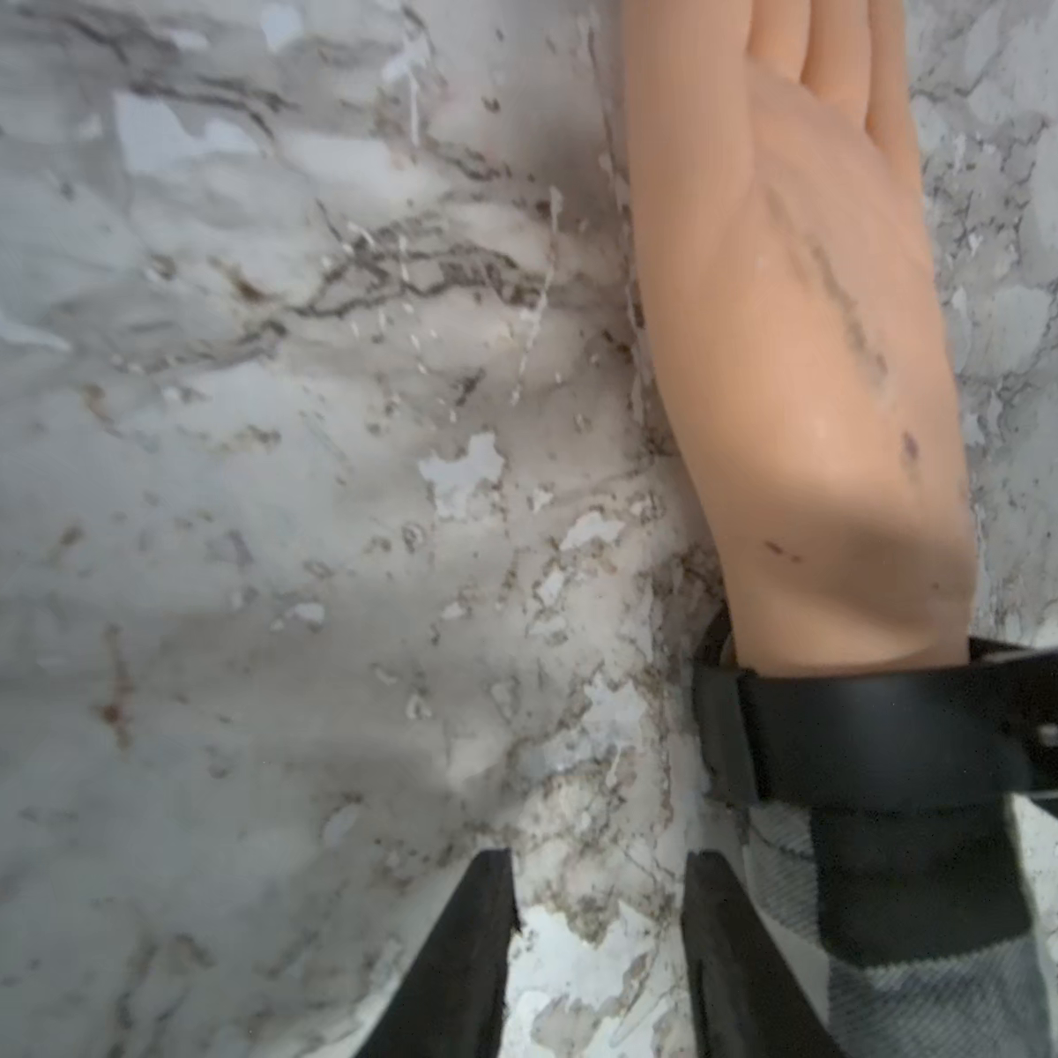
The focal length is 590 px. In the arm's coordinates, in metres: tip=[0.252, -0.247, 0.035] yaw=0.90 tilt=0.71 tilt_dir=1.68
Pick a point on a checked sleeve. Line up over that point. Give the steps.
Checked sleeve: at (932, 970)
Going straight down, the gripper lands at: (534, 821)
Gap right in the picture ≈ 0.045 m
Gap up in the picture ≈ -0.014 m
Picture right, in the arm's axes = (cos(yaw), sin(yaw)) = (cos(0.90), sin(0.90)) = (0.622, 0.783)
Picture up, in the arm's axes = (-sin(yaw), cos(yaw)) = (-0.783, 0.622)
Move = gap right × picture right + gap up × picture up = 0.045 × (0.622, 0.783) + (-0.014) × (-0.783, 0.622) = (0.039, 0.027) m
New position = tip + move = (0.252, -0.247) + (0.039, 0.027) = (0.291, -0.220) m
Distance to move = √(0.039² + 0.027²) = 0.047 m
Lined up to begin with (within 0.02 m)? 0.047 ≥ 0.02, so no
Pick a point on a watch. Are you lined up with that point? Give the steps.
Watch: at (875, 747)
Going straight down, the gripper lands at: (534, 821)
Gap right in the picture ≈ 0.037 m
Gap up in the picture ≈ 0.019 m
Picture right, in the arm's axes = (cos(yaw), sin(yaw)) = (cos(0.90), sin(0.90)) = (0.622, 0.783)
Picture up, in the arm's axes = (-sin(yaw), cos(yaw)) = (-0.783, 0.622)
Move = gap right × picture right + gap up × picture up = 0.037 × (0.622, 0.783) + 0.019 × (-0.783, 0.622) = (0.008, 0.041) m
New position = tip + move = (0.252, -0.247) + (0.008, 0.041) = (0.260, -0.206) m
Distance to move = √(0.008² + 0.041²) = 0.042 m
Lined up (within 0.02 m)? 0.042 ≥ 0.02, so no
